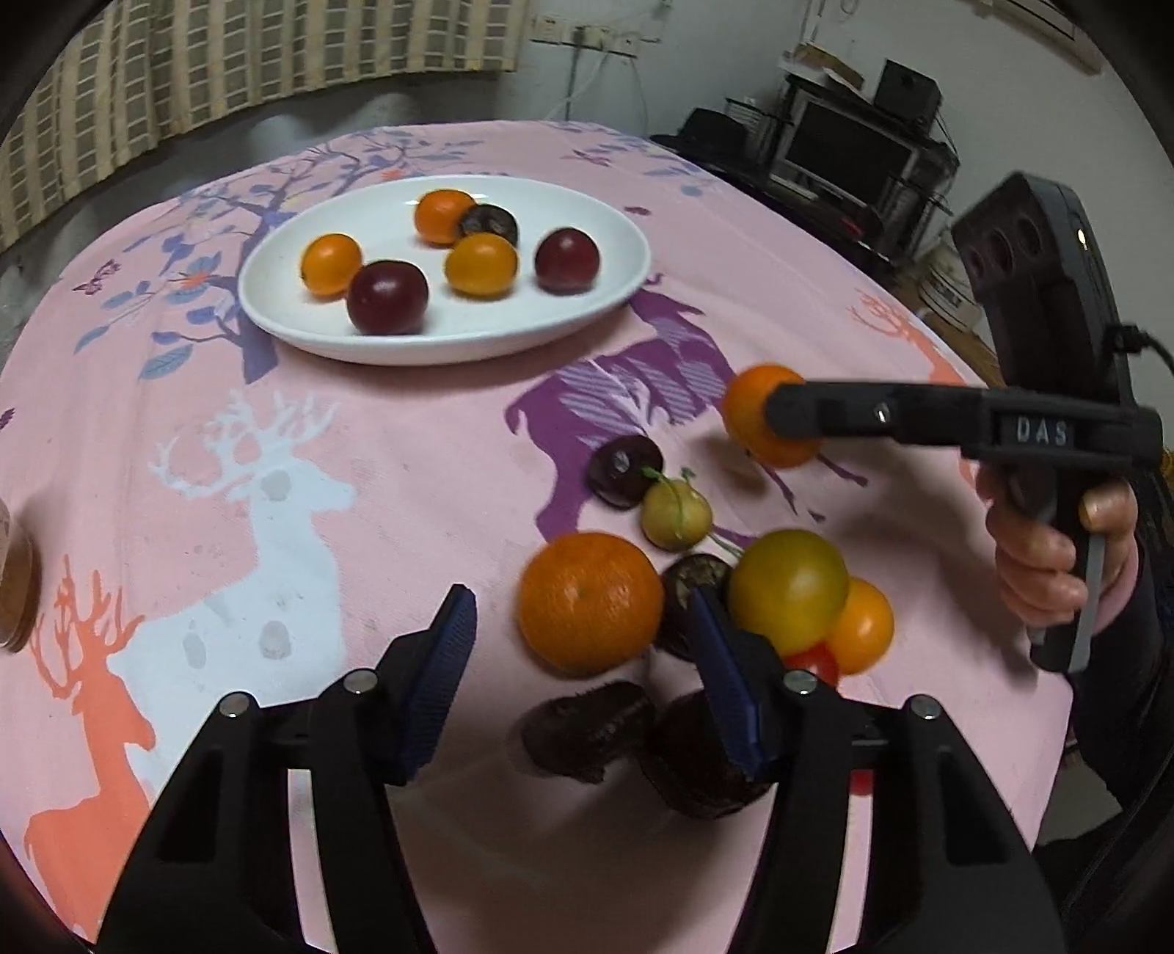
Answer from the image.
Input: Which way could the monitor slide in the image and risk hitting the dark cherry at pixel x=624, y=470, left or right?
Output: left
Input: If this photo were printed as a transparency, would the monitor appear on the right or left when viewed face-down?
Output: left
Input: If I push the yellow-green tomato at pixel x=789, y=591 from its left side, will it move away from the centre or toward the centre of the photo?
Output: away from the centre
